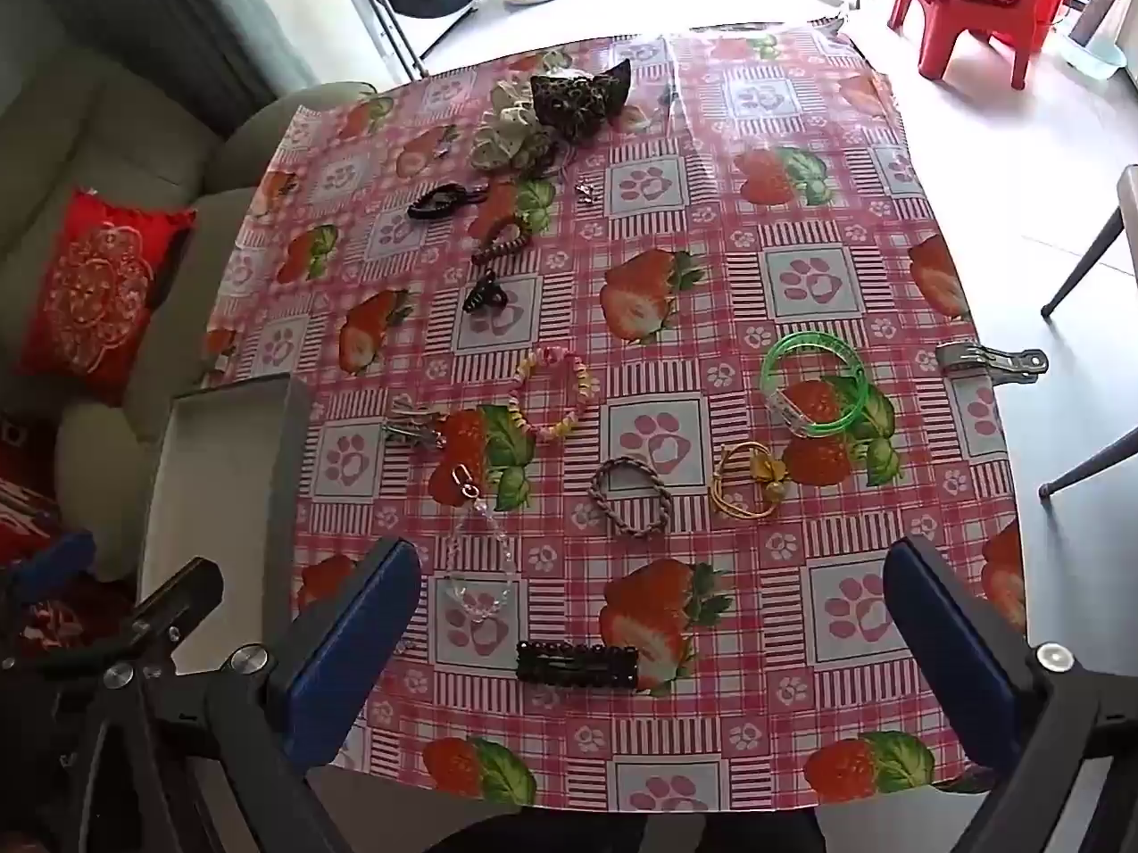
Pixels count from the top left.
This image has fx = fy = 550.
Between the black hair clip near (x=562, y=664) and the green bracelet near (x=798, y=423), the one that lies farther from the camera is the green bracelet.
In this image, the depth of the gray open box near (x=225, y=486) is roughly 403 millimetres.
